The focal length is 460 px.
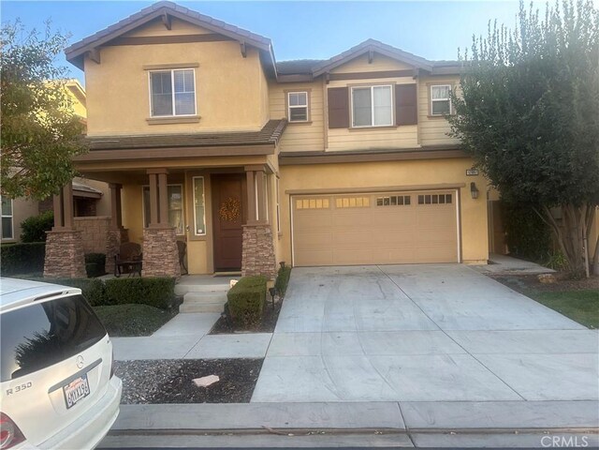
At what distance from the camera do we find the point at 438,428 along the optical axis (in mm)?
4332

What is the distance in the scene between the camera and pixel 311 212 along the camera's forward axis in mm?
14117

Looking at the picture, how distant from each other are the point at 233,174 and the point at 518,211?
938 centimetres

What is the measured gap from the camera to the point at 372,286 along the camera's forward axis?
1096 centimetres

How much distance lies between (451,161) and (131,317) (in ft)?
32.3

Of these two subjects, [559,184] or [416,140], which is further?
[416,140]

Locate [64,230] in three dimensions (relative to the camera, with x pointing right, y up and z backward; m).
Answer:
(-5.55, -0.12, -10.90)

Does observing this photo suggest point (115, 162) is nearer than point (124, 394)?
No

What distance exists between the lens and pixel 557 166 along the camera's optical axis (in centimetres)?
919

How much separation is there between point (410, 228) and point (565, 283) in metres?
4.51

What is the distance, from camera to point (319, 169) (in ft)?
45.6

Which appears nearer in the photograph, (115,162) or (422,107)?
(115,162)

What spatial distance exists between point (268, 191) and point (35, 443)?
31.5 ft

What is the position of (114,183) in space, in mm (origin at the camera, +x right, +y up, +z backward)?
(-5298, 1194, -13258)

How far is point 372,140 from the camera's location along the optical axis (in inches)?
547

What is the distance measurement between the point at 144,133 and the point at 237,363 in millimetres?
7906

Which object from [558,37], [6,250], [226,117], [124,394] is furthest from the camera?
[6,250]

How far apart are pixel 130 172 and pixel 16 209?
7.95 metres

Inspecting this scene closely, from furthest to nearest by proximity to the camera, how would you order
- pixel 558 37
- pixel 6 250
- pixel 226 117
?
pixel 6 250 > pixel 226 117 > pixel 558 37

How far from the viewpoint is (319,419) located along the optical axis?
4555 mm

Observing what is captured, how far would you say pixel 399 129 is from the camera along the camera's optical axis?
1384 cm

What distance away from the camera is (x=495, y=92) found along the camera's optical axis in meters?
10.1

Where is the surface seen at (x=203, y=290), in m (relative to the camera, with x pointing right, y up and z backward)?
(-2.15, -1.46, -10.35)
